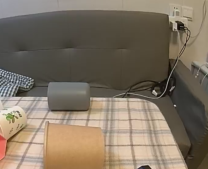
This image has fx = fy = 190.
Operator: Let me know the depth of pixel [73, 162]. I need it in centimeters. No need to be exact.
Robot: 25 cm
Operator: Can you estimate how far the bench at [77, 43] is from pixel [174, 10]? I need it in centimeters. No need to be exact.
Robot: 66 cm
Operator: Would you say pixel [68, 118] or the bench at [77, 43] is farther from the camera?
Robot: the bench at [77, 43]
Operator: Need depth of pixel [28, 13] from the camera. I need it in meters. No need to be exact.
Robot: 1.11 m
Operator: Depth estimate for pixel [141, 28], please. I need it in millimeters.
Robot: 1032 mm
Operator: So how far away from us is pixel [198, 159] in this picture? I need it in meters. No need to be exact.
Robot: 0.71 m
